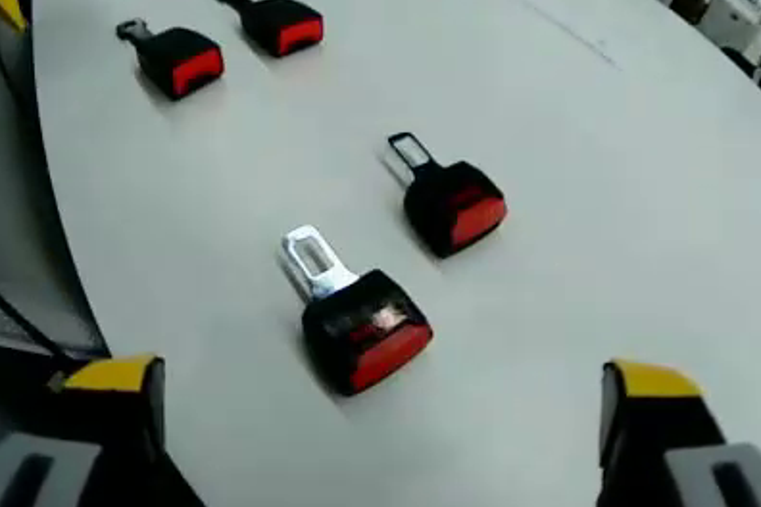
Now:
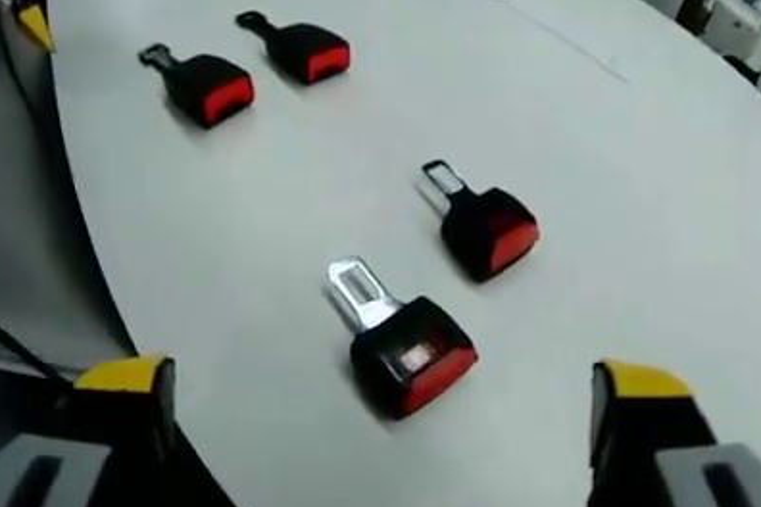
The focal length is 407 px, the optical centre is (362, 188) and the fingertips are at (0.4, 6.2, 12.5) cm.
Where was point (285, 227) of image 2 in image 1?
[247, 201]
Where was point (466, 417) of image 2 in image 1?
[421, 397]
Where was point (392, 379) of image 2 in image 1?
[342, 354]
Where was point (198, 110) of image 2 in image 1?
[167, 82]
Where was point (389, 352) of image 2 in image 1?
[338, 326]
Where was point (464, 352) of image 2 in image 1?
[417, 329]
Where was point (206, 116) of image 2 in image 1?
[174, 87]
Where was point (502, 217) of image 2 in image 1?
[467, 192]
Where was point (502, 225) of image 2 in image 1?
[467, 200]
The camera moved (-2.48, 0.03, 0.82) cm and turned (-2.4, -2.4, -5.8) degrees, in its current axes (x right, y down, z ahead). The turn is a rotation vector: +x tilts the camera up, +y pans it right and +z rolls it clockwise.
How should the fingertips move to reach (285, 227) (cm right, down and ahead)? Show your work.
In image 1: (247, 201)
Lens distortion: too large to triangulate
Depth by eye ≈ 24.4 cm
Right of the camera = (x − centre x) × depth ÷ focal length = (285 − 362) × 24.4 ÷ 407 = -4.6 cm
Down from the camera = (y − centre y) × depth ÷ focal length = (227 − 188) × 24.4 ÷ 407 = 2.3 cm
From the fingertips = (right, down, depth) − fingertips = (-4.6, 2.3, 24.4) − (0.4, 6.2, 12.5) = (-5.0, -3.9, 11.9) cm
Between the fingers? no
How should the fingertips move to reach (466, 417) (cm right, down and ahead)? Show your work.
In image 1: (421, 397)
Lens distortion: too large to triangulate
Depth by eye ≈ 17.9 cm
Right of the camera ≈ 5.3 cm
Down from the camera ≈ 11.7 cm
From the fingertips = (right, down, depth) − fingertips = (5.3, 11.7, 17.9) − (0.4, 6.2, 12.5) = (4.9, 5.5, 5.4) cm
Between the fingers? no
